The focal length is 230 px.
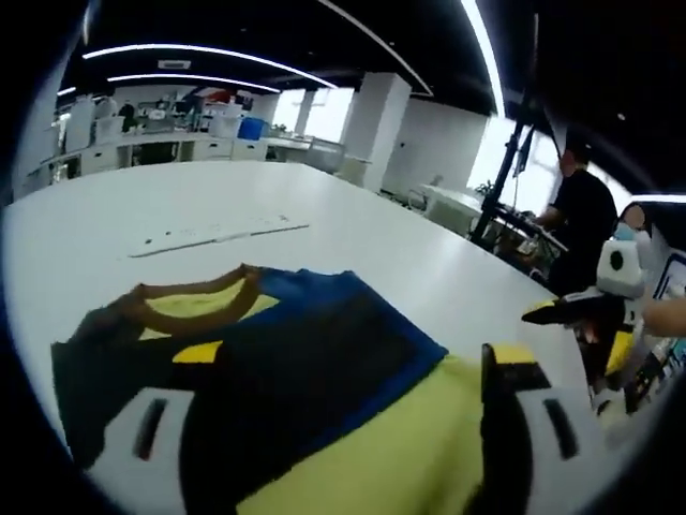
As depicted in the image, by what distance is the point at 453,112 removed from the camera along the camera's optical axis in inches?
157.86

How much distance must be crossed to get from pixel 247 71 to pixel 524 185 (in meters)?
7.37

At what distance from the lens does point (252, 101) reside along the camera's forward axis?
4063 millimetres

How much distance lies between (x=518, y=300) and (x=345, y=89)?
6.27m

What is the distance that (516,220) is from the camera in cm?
62.3

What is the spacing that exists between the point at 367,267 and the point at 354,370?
175 millimetres

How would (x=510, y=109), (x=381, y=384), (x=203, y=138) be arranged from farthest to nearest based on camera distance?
(x=510, y=109)
(x=203, y=138)
(x=381, y=384)

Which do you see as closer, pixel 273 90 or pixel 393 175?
pixel 393 175

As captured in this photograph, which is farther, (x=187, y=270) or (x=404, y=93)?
(x=404, y=93)

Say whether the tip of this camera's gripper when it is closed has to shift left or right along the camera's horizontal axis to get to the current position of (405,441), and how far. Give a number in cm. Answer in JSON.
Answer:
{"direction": "right", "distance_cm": 3.8}

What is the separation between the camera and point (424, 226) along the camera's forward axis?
1.995 ft

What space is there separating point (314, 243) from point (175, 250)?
0.662 feet

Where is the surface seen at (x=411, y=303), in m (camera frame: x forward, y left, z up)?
(0.268, -0.071, -0.064)

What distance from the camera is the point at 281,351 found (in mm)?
154

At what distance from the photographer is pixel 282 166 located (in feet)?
2.76

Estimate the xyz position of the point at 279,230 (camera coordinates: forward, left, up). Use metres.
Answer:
(0.342, 0.116, 0.033)

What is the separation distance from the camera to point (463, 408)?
13.9 cm

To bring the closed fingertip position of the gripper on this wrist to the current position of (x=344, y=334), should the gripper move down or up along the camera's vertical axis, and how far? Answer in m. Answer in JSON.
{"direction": "down", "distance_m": 0.022}

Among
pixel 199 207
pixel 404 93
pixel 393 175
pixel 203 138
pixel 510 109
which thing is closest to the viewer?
pixel 199 207

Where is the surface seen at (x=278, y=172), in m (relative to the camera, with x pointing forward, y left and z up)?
(0.732, 0.264, 0.278)

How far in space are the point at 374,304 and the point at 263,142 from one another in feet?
7.85

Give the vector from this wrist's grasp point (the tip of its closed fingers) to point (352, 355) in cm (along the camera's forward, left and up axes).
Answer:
(4.5, -0.2, -3.4)

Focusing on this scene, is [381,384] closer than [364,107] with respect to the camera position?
Yes

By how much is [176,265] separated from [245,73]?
23.462ft

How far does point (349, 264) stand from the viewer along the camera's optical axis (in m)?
0.31

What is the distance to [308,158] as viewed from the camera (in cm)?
250.9

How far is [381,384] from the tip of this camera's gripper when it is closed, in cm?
6.2
